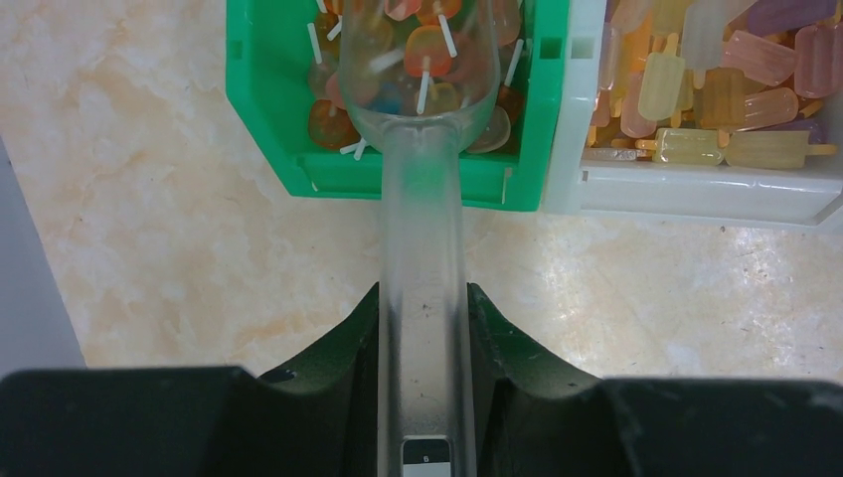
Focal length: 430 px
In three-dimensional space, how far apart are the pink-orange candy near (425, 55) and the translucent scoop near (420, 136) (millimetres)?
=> 29 millimetres
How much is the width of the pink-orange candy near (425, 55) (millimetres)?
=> 14 millimetres
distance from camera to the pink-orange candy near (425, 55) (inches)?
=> 5.6 inches
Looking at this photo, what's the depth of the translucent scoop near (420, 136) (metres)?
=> 0.136 metres
